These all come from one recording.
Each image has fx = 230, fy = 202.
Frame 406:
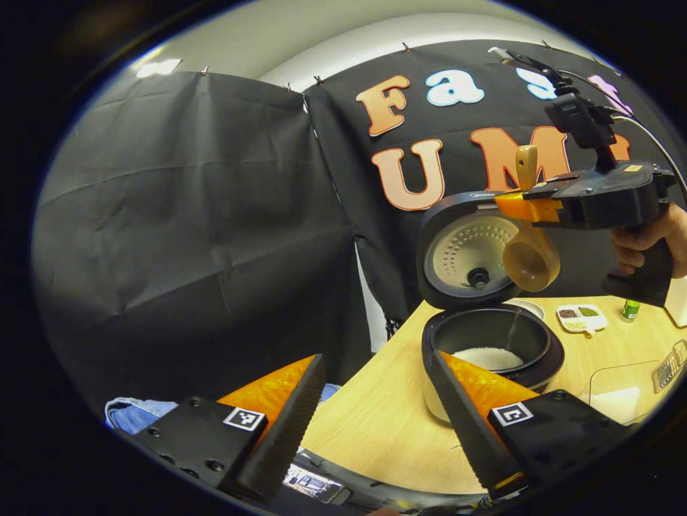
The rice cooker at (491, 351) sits 38 centimeters from the camera.
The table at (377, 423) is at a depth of 32 centimeters.
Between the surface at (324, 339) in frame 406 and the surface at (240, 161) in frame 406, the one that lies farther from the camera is the surface at (324, 339) in frame 406.
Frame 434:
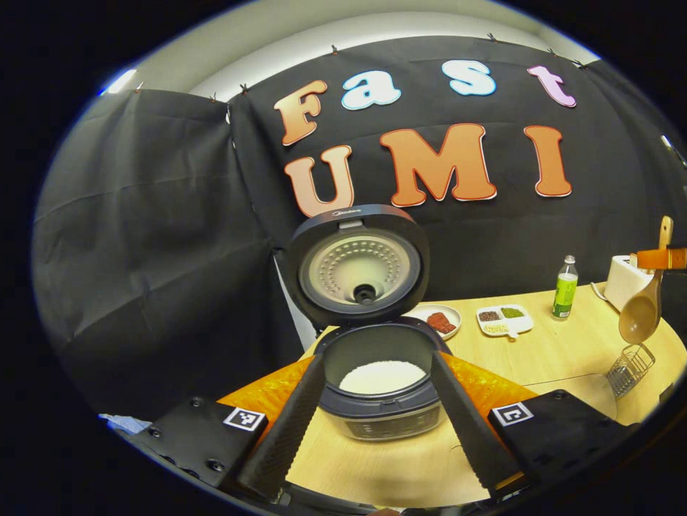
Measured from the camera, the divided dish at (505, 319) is 53 centimeters away.
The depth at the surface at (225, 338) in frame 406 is 61 centimeters.
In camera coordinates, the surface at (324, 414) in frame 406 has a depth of 37 centimeters.
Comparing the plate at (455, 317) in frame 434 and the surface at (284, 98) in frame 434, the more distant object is the surface at (284, 98) in frame 434.
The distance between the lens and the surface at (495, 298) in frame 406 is 39 centimeters.
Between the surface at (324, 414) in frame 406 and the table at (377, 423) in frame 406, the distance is 11 centimeters.
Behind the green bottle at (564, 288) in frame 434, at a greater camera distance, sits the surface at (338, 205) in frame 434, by 48 centimeters.
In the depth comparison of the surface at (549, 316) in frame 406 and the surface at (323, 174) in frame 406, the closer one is the surface at (549, 316) in frame 406.
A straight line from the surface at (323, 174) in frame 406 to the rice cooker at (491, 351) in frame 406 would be 107 centimeters long.
